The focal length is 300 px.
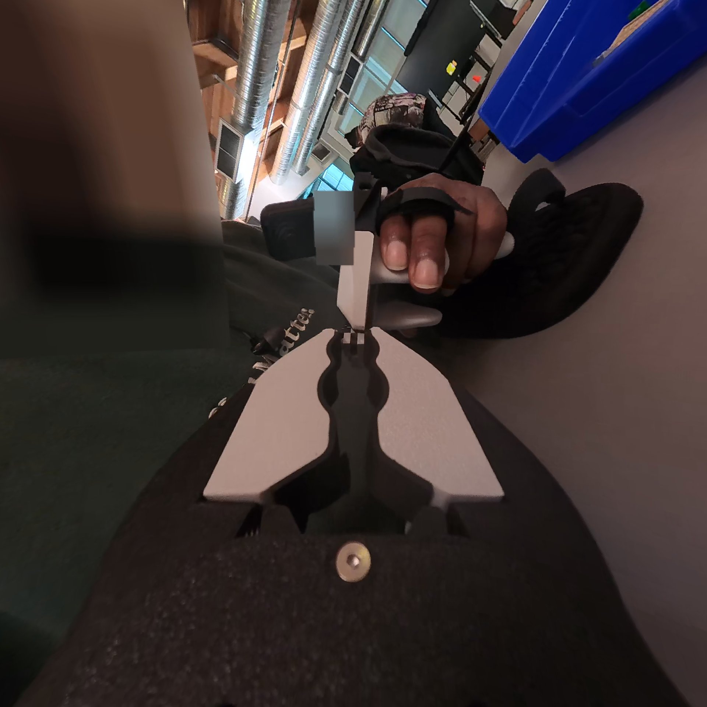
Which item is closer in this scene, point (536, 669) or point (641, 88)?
point (536, 669)

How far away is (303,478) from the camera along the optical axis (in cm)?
6.7

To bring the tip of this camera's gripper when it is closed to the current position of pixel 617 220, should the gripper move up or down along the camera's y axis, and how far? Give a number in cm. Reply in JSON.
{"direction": "up", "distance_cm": 7.4}

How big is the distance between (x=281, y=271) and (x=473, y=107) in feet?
4.939

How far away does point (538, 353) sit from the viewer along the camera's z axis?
7.57 inches

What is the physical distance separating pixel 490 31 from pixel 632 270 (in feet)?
10.240

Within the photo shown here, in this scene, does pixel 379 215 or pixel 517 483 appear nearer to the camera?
pixel 517 483

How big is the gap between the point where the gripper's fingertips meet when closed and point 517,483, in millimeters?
94

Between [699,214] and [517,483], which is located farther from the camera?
[699,214]

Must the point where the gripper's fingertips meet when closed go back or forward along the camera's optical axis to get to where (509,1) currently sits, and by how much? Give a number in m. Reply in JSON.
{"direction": "forward", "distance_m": 3.644}

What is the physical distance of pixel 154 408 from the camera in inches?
7.93

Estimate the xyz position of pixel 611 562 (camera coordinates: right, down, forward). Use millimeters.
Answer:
(92, 75, 106)

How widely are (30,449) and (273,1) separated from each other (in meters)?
4.206

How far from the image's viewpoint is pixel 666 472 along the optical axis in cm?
10.7

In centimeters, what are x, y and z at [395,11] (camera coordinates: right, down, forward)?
(65.4, -535.5, 464.0)

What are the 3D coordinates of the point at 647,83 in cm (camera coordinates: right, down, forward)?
(23.6, -21.7, 23.8)

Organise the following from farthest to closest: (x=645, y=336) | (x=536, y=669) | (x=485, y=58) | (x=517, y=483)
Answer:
(x=485, y=58), (x=645, y=336), (x=517, y=483), (x=536, y=669)

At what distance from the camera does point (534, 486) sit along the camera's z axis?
0.065 m

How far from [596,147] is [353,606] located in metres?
0.394

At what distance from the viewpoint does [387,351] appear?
11.1 cm

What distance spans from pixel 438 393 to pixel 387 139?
1.594m

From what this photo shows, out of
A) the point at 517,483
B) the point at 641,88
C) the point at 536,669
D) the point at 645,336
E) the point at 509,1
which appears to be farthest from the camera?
the point at 509,1

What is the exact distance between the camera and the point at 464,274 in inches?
7.81

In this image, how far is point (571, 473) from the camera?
0.134 meters

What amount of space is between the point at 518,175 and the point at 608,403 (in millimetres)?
396

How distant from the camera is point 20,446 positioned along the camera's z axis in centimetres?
16.7

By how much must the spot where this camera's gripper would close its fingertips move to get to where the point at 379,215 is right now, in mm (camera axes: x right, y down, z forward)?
(14, -67, 19)
